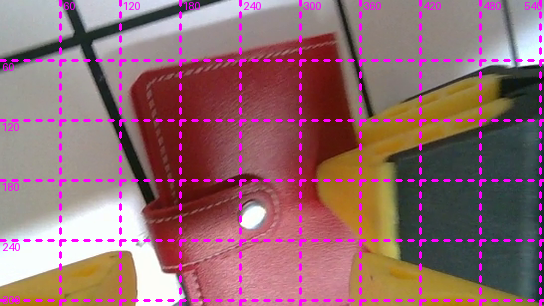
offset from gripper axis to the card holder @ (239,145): left by 0.0 in; up by 0.3 in
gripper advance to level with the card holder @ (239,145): 1.8 in
